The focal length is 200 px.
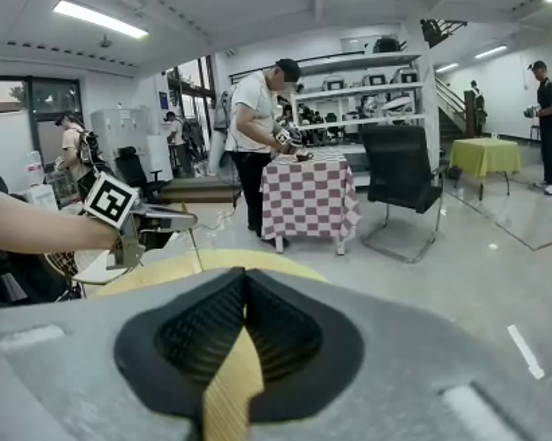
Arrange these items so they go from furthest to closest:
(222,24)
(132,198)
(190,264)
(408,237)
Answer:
(222,24)
(408,237)
(190,264)
(132,198)

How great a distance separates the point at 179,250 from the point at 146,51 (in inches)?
146.51

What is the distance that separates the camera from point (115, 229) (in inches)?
10.57

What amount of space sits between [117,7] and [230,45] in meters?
1.998

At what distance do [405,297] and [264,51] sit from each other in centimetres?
801.2

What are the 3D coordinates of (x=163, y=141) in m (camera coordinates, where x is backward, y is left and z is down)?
(-3.670, 2.395, -1.608)

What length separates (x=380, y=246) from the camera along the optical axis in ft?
5.737

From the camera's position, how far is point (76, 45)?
1.400 metres

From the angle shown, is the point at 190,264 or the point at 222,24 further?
the point at 222,24

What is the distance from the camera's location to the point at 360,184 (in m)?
2.887

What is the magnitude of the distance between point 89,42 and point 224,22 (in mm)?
2268

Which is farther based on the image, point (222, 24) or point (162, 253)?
point (222, 24)

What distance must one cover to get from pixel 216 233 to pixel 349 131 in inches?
282.06

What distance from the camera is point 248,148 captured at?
1518mm

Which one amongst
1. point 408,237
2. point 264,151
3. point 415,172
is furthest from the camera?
point 408,237

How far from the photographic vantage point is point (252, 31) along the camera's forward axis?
247.1 centimetres

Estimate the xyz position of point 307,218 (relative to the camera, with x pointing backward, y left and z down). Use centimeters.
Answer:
(-164.1, -25.0, -1.3)

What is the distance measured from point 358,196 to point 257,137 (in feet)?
6.475

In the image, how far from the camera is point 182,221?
352 mm

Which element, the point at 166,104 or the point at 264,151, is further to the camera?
the point at 166,104

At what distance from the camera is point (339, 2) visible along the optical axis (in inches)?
78.26

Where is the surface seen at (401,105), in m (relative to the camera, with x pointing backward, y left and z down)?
(-2.284, -1.763, -1.423)

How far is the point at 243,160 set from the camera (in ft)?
5.268
